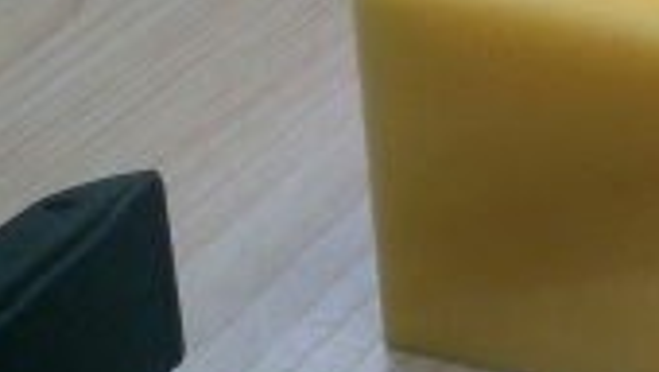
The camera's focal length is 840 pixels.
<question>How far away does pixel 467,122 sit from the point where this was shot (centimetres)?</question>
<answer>12.0 cm</answer>
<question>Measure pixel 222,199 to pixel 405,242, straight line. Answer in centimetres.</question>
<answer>7.8 cm</answer>
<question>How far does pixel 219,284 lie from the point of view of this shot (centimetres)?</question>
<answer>20.6 cm</answer>
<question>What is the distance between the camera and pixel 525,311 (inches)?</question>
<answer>6.3 in</answer>
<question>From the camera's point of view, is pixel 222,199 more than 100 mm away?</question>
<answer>yes</answer>
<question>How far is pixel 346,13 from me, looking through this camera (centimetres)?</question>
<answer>25.3 cm</answer>
